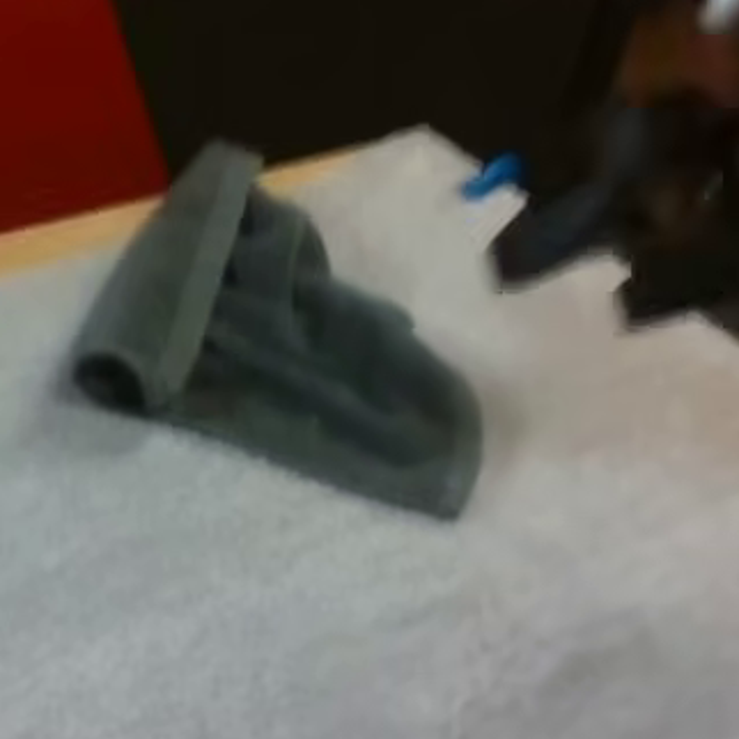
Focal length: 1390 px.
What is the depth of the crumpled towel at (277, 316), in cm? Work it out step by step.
Actual span ≈ 17.5 cm
Endpoints: (119, 257), (472, 390)
Span in pixels = √((472 - 119)² + (390 - 257)²) = 377 px
Distance = focal length × actual span / span in pixels = 1390 × 17.5 / 377 = 64.5 cm
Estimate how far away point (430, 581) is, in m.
0.54
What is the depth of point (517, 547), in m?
0.56
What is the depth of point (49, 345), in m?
0.61
